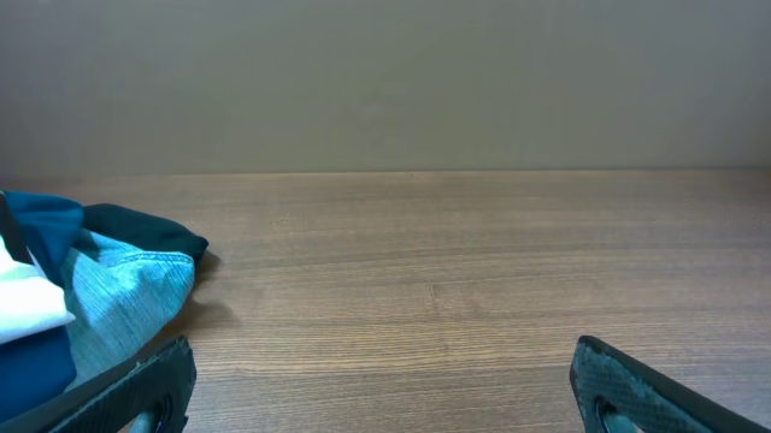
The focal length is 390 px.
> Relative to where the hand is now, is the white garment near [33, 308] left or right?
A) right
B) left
B)
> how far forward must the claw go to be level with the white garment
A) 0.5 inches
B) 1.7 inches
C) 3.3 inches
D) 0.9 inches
C)
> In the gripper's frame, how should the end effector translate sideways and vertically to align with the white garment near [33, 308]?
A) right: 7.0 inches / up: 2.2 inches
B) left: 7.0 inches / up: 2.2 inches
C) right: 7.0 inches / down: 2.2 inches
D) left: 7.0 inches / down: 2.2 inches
D)
